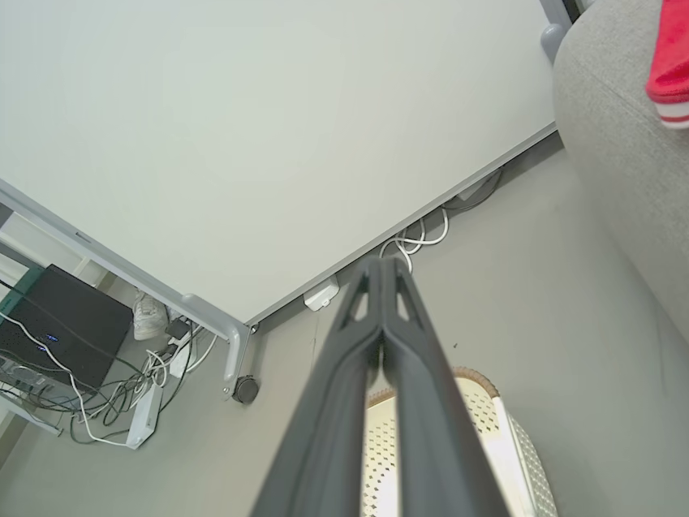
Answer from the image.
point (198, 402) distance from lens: 116.6 cm
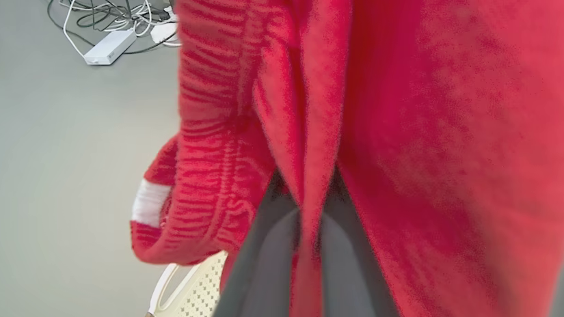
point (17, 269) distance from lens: 66.9 cm
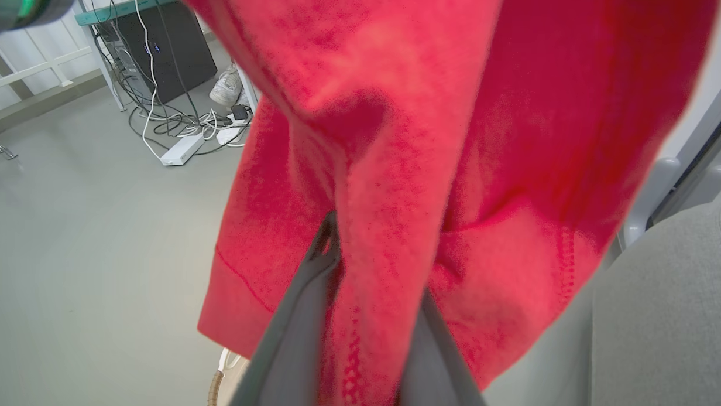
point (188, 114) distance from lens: 145.8 cm
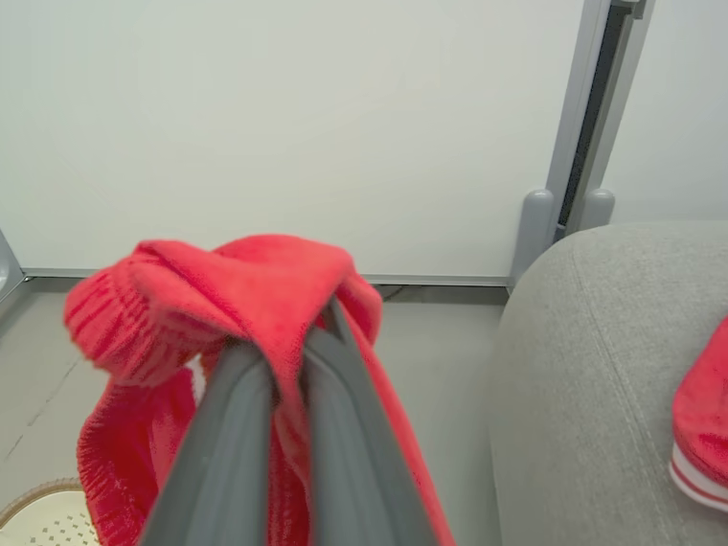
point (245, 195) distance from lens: 72.0 cm
